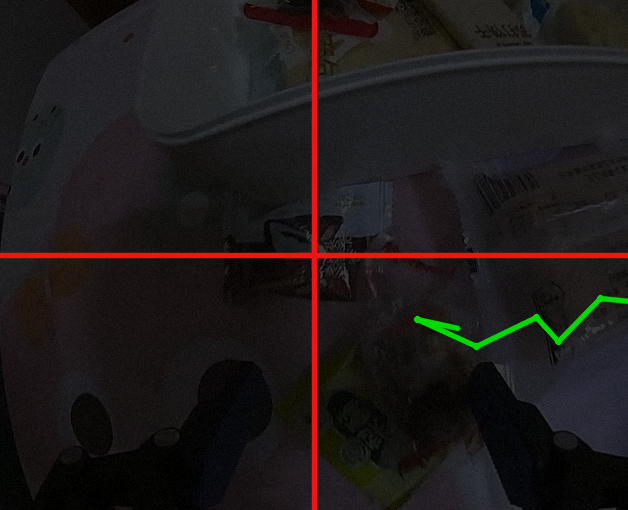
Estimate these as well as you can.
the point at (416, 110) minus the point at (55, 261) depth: -0.107 m.
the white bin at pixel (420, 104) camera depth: 0.103 m.
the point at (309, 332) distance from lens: 0.162 m.
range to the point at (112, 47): 0.264 m.
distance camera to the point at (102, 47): 0.270 m.
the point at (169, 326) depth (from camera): 0.179 m.
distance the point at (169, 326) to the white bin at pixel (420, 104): 0.160 m.
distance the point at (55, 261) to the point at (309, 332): 0.200 m.
